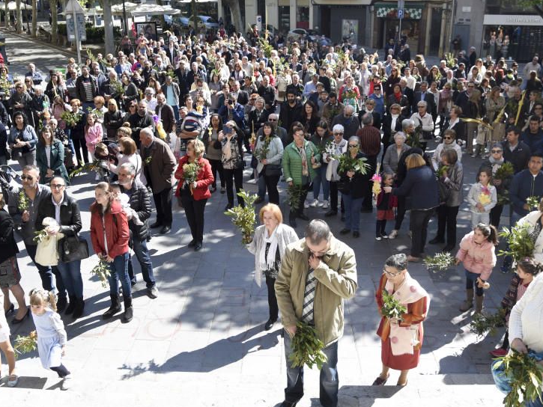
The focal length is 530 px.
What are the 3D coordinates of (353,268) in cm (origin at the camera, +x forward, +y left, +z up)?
(402, -61, -48)

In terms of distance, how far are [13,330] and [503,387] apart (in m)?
5.18

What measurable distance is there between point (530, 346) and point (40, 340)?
3.97 meters

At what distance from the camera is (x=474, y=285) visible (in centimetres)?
623

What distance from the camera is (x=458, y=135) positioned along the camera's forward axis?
11.6m

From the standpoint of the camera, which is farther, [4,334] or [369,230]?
[369,230]

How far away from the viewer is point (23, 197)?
625 cm

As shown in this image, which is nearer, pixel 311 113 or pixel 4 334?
pixel 4 334

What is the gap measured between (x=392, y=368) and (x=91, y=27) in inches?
1524

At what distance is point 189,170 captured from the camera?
7.57 m

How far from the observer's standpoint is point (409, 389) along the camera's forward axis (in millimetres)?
4729

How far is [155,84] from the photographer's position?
12268mm

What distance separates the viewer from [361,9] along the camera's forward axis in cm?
3930

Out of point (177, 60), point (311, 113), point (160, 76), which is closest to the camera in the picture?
point (311, 113)

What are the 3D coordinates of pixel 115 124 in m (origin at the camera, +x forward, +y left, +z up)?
(10.78, 3.16, 1.60)

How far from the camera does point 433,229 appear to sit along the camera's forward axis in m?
8.80

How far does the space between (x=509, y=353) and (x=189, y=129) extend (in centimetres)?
685

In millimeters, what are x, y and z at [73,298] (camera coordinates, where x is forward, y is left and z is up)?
(6314, 2334, -1112)

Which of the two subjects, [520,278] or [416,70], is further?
[416,70]

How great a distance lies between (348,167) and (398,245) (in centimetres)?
145

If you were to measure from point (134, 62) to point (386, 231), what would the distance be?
12.8 metres

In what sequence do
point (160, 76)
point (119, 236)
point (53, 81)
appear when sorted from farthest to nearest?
point (160, 76) > point (53, 81) > point (119, 236)

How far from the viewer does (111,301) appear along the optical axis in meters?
6.40
